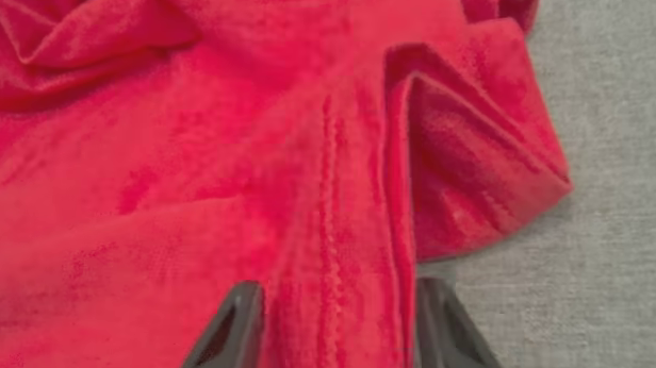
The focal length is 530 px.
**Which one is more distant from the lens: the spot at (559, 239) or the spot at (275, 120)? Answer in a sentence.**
I think the spot at (275, 120).

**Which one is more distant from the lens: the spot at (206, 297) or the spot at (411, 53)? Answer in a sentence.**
I think the spot at (206, 297).

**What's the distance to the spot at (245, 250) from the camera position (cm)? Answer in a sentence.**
Its depth is about 13.6 cm.

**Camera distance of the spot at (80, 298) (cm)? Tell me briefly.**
Roughly 15.0 cm from the viewpoint.

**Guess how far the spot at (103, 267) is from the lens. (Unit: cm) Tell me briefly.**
14.9 cm or so.

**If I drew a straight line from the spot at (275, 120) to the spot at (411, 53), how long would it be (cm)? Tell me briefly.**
Around 5.2 cm.

